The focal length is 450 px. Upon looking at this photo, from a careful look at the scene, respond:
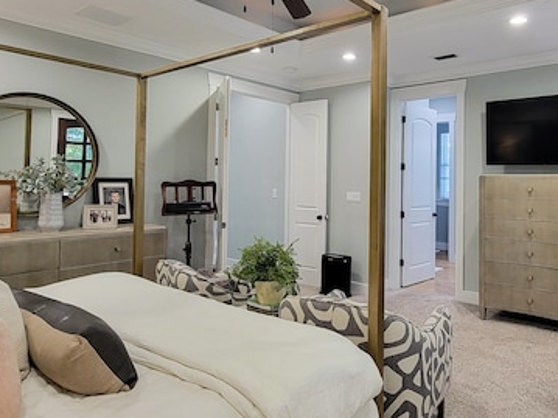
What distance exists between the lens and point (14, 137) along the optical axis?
3724 mm

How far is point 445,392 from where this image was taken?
223 centimetres

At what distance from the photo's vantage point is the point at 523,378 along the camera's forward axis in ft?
8.97

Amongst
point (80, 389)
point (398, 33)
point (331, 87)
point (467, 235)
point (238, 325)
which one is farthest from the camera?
point (331, 87)

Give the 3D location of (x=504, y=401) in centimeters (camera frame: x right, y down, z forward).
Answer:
(129, 110, 247)

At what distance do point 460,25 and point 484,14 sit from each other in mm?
247

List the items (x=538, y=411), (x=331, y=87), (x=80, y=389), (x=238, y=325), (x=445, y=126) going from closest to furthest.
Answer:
(x=80, y=389), (x=238, y=325), (x=538, y=411), (x=331, y=87), (x=445, y=126)

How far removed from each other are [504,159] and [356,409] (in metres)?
3.39

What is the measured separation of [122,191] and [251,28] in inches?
69.8

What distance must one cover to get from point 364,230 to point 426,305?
3.66ft

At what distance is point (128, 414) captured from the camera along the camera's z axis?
123 centimetres

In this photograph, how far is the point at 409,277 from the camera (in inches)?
207

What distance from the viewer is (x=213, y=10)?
11.3 ft

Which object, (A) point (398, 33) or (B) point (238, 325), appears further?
(A) point (398, 33)

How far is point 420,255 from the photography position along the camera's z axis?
5.43 m

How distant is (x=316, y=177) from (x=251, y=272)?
3.10 meters

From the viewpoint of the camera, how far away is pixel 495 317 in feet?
13.1

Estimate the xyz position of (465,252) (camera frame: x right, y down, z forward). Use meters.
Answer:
(1.94, 0.45, 4.45)

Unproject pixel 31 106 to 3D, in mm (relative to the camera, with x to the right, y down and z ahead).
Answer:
(-1838, -798, 3767)

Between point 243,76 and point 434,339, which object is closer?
point 434,339

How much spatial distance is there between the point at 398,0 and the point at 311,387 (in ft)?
10.7

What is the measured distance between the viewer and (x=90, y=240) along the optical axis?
3.60m
